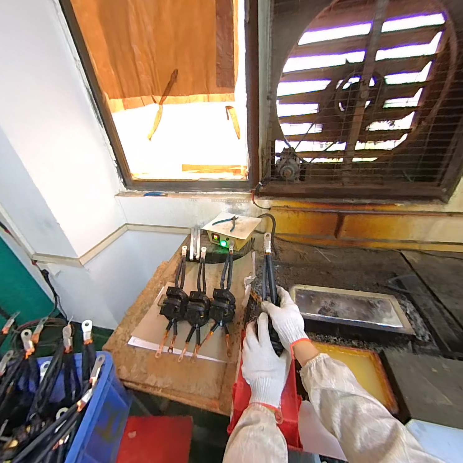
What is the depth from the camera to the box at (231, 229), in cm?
107.0
